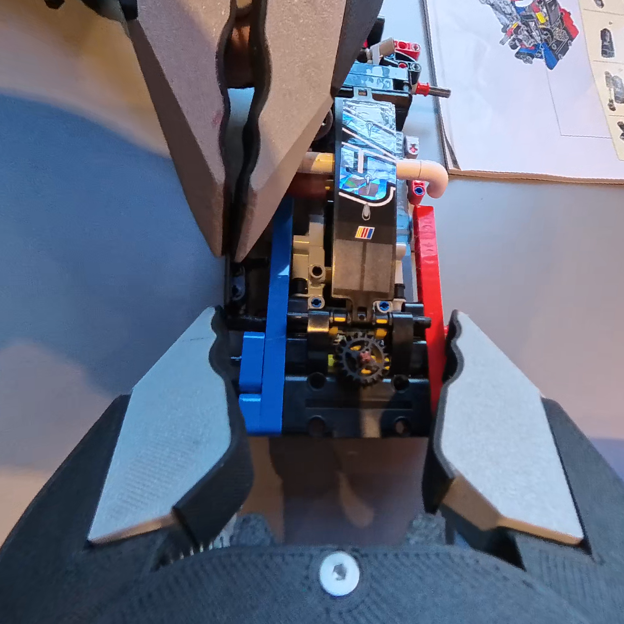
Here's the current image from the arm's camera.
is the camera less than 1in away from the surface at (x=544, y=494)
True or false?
false
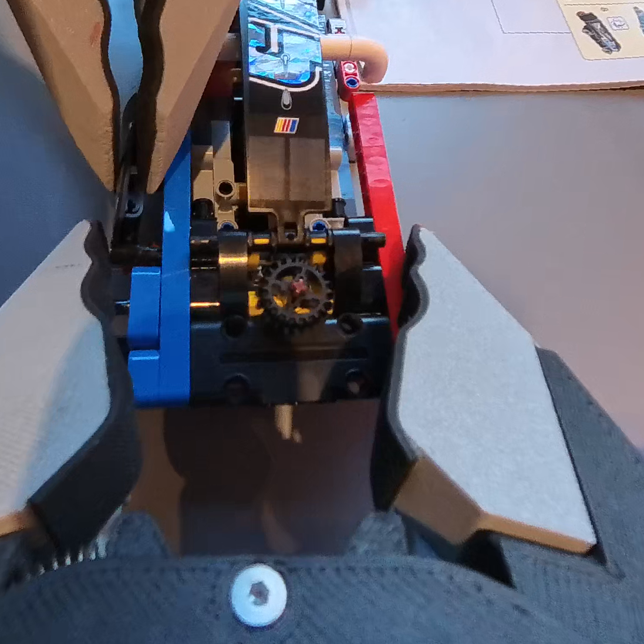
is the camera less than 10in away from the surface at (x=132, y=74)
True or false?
true
